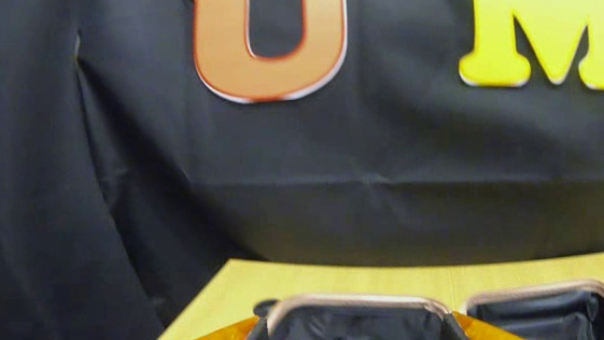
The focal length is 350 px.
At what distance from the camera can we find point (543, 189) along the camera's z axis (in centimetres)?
44.4

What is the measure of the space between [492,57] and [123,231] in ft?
2.479

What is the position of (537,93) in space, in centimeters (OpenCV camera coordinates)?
(34.3, -13.4, 40.6)

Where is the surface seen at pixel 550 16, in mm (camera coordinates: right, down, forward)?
(354, -267, 357)

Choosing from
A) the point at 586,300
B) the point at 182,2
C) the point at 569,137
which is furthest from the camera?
the point at 182,2

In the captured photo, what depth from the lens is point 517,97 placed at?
0.417m

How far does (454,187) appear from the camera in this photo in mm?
485

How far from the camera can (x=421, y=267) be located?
1.802 ft

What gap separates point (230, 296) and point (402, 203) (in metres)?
0.327

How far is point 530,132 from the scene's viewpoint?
424 mm

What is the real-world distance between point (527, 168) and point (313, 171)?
338 mm

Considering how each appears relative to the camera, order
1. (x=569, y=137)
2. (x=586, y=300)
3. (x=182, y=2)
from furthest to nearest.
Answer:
(x=182, y=2) → (x=569, y=137) → (x=586, y=300)

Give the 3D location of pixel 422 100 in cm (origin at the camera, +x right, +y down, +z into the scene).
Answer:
(17.1, -11.6, 46.1)

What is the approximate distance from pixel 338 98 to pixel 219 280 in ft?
1.329

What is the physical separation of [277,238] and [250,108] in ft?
0.857

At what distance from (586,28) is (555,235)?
404mm

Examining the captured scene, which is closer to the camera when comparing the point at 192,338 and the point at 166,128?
the point at 192,338

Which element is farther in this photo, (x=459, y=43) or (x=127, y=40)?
(x=127, y=40)

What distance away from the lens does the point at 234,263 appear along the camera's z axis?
2.063ft

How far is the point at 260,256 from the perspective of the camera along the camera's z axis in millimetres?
636

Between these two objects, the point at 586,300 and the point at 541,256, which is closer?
the point at 586,300

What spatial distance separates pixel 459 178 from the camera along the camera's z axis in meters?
0.478

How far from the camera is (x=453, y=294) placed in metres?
0.459
